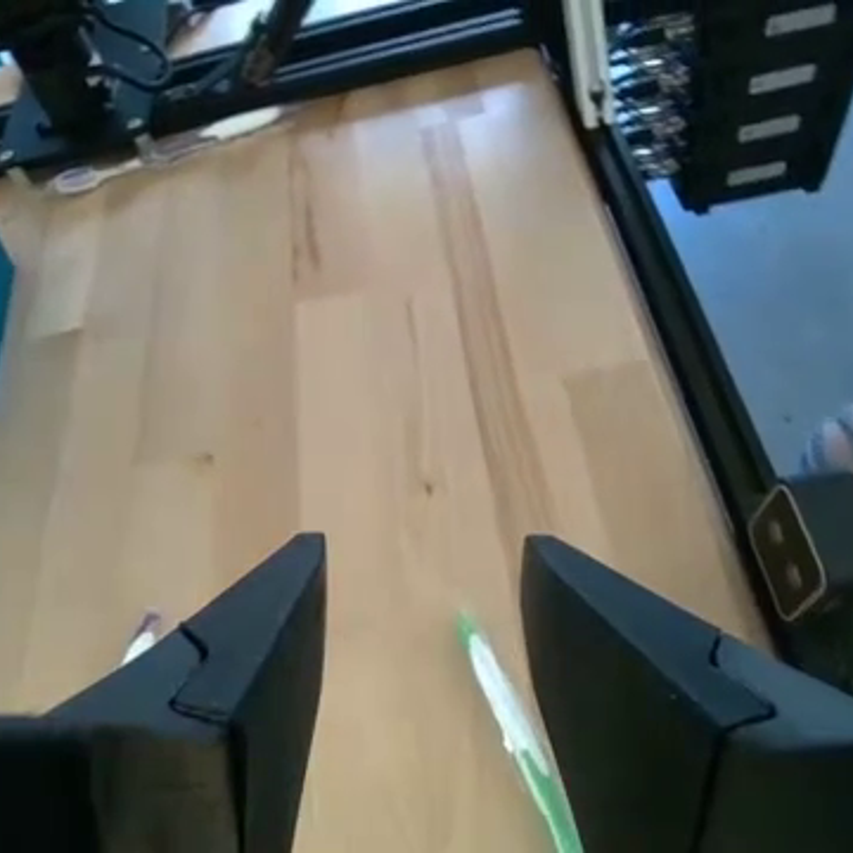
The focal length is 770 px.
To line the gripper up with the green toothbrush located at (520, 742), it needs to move 0.055 m right.
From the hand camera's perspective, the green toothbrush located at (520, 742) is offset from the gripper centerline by 0.158 m down.
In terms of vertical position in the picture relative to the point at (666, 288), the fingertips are further down.
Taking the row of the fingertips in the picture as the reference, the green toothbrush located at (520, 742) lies below it.
